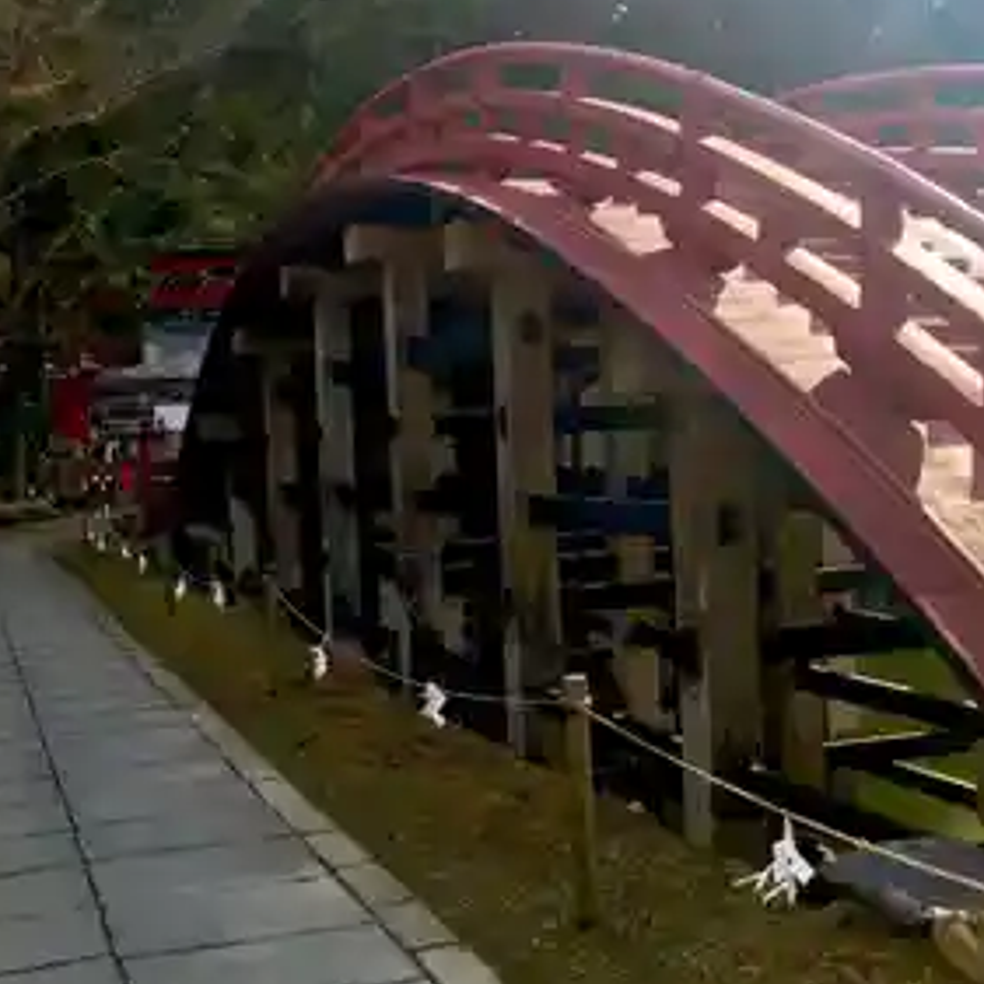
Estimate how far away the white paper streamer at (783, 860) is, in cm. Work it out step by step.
Opposite edges: (791, 819), (736, 889)
Real size ≈ 26.1 cm
Size in pixels = √((791 - 736)² + (889 - 819)²) = 89 px
Focal length ≈ 1640 px
Distance from the camera = focal length × real size / size in pixels = 1640 × 26.1 / 89 = 480.9 cm
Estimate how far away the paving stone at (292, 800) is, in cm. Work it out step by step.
Opposite edges: (255, 776), (321, 833)
Real size ≈ 38.8 cm
Size in pixels = √((321 - 255)² + (833 - 776)²) = 87 px
Distance from the camera = focal length × real size / size in pixels = 1640 × 38.8 / 87 = 731.4 cm
